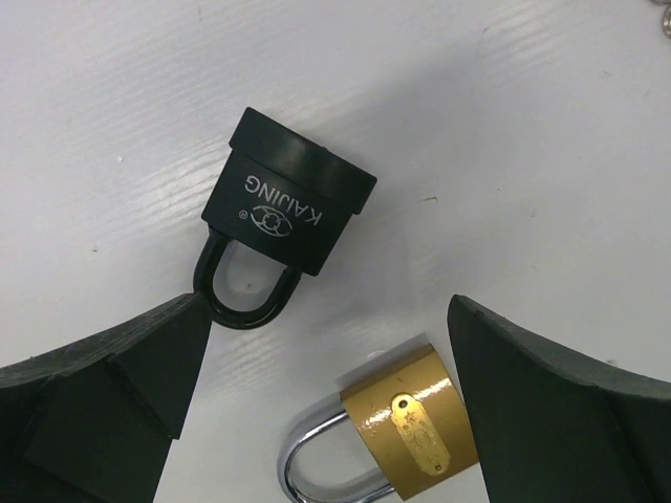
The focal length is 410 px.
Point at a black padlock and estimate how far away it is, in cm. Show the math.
Pixel: (285, 198)
Edges: (208, 201), (323, 264)
Span in the image = √((323 − 208)² + (264 − 201)²) = 131 px
Physical span ≈ 5.1 cm
Depth = focal length × physical span ÷ span in the image = 410 × 5.1 ÷ 131 = 16.0 cm
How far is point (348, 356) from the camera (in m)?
0.200
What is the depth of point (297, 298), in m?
0.192
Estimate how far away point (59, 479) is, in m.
0.074
